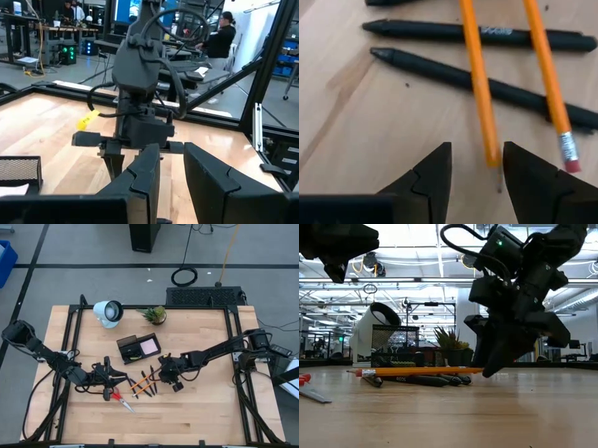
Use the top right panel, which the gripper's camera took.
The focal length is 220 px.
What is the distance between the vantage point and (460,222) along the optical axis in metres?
0.106

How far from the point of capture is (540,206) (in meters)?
0.067

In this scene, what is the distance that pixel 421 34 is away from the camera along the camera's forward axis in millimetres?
121

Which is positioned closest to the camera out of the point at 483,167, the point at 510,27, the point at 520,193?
the point at 520,193

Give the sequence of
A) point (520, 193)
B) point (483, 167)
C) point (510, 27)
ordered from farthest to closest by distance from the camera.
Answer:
point (510, 27) > point (483, 167) > point (520, 193)

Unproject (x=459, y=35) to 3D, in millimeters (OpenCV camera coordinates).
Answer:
(6, -43, 122)

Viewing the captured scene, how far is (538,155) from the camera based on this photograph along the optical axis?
118 mm

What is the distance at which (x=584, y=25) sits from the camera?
142mm

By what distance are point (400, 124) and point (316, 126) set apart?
41mm

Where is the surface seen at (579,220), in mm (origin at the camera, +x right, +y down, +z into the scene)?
(30, 25, 48)

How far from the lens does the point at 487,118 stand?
0.103m

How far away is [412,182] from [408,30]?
0.281ft

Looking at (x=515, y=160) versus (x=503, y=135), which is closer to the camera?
(x=515, y=160)

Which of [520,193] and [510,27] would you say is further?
[510,27]

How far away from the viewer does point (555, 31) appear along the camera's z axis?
0.132 meters

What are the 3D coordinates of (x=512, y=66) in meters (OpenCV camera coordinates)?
(0.039, -0.027, 0.129)

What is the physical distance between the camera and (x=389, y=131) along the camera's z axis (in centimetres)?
11.2

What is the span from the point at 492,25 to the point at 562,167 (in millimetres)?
93

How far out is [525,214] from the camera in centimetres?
7.8

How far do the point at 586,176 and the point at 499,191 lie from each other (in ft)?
0.170

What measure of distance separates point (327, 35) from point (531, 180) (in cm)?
12.4

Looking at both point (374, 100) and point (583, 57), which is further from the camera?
point (583, 57)
